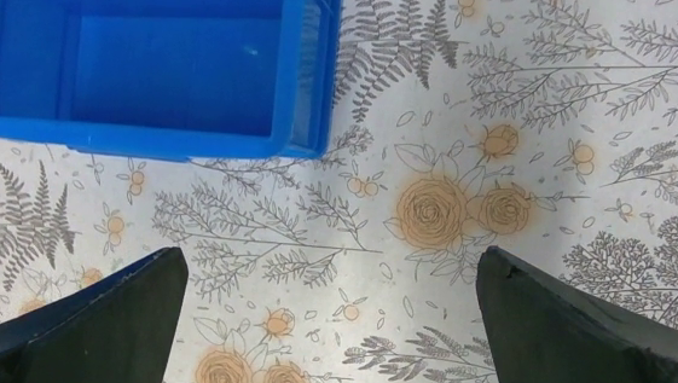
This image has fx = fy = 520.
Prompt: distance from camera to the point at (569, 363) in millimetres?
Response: 90

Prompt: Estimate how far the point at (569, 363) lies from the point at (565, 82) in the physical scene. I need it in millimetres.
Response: 235

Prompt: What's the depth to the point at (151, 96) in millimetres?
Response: 345

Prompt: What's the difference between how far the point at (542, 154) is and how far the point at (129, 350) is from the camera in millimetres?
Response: 184

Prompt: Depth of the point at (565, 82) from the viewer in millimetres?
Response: 290

